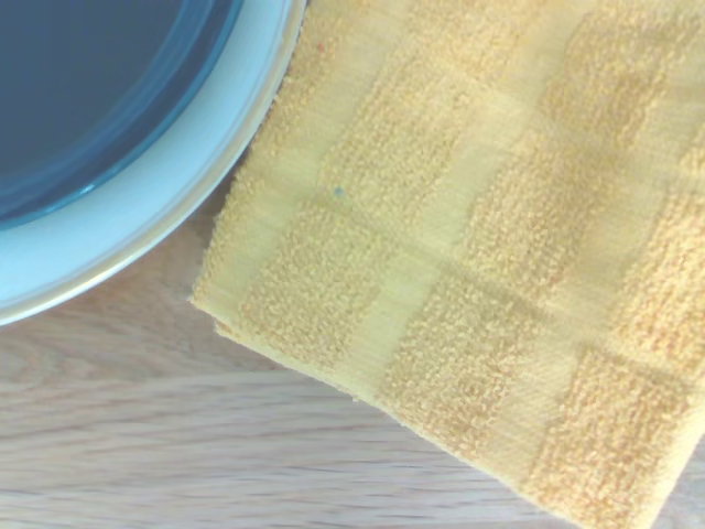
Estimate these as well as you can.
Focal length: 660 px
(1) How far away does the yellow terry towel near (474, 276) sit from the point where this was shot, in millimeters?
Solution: 199
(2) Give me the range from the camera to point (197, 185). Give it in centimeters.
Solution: 19.9
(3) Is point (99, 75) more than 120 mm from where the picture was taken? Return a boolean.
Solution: True
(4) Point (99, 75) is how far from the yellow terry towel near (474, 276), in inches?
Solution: 5.0
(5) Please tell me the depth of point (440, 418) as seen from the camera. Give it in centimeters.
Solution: 19.8
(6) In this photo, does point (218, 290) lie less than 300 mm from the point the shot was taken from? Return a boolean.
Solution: True
